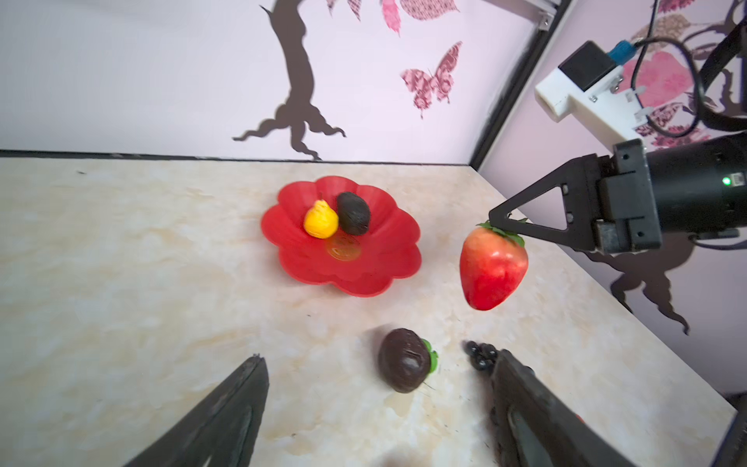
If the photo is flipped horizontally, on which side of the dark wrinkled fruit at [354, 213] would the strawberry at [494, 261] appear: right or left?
left

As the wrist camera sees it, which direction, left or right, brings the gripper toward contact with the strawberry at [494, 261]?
right

